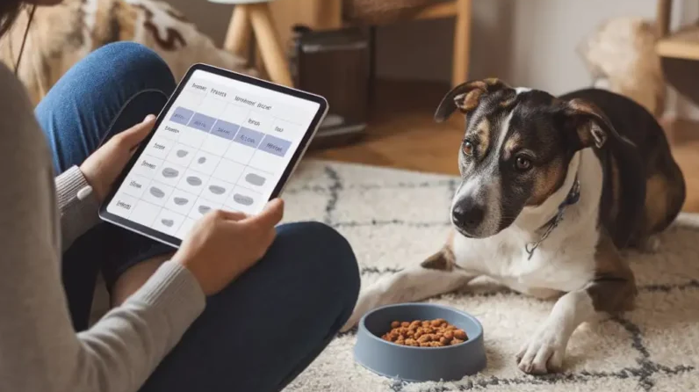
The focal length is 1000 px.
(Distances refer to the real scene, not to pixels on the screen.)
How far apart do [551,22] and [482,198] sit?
1.97m

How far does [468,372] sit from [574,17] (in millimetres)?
2182

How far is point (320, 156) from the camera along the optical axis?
121 inches

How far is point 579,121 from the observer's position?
6.11 ft

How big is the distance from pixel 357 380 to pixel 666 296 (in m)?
0.75

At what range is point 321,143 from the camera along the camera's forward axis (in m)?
3.15

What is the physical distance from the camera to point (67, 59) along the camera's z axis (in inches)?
102

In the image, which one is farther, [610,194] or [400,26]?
[400,26]

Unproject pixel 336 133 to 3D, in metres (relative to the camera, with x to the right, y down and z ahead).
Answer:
(-0.04, -0.20, 3.18)

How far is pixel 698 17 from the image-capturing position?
11.1 feet

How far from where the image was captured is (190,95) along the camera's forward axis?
4.49 feet

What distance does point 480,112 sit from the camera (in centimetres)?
191

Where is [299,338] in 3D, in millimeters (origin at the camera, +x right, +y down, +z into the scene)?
(-56, 160, 1115)

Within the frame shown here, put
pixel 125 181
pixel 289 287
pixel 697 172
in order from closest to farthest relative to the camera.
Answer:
pixel 289 287, pixel 125 181, pixel 697 172

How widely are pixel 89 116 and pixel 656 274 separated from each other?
1323mm

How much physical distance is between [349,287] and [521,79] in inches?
106

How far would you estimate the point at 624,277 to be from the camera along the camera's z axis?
6.45 ft

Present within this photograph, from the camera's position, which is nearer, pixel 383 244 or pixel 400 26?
pixel 383 244

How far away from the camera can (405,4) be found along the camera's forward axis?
10.9ft

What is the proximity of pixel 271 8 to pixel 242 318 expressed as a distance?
2.38m

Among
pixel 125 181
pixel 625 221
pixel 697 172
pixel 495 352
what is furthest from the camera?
pixel 697 172

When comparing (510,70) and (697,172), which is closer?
(697,172)

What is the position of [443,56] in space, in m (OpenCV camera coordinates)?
(0.36, -0.54, 3.87)
